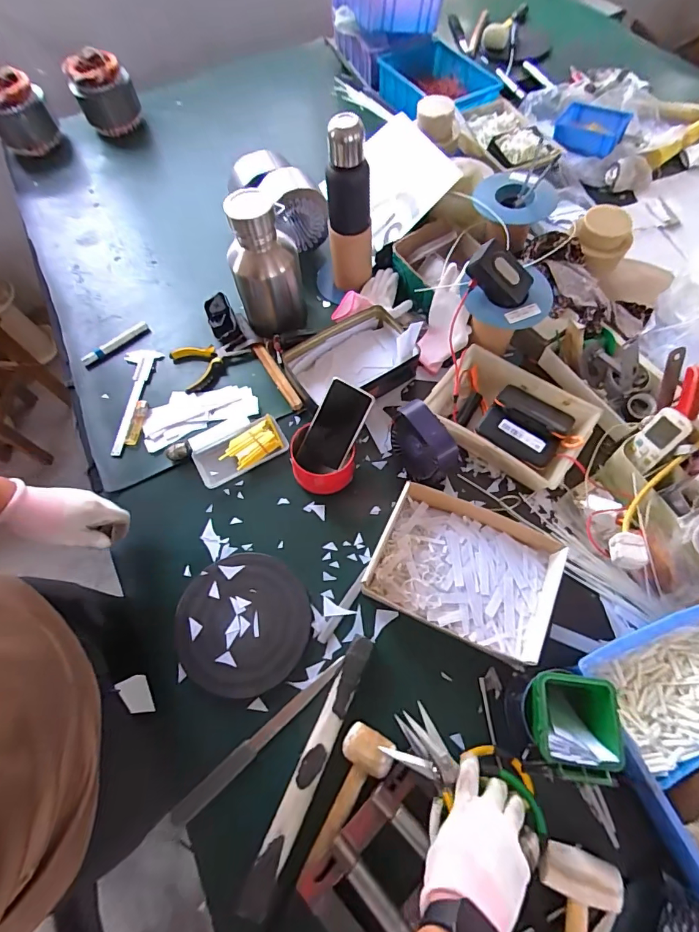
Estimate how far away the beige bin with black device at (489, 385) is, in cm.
74.6
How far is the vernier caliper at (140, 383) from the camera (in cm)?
81.6
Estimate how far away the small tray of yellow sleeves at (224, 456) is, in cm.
75.5
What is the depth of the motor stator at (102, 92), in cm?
112.8
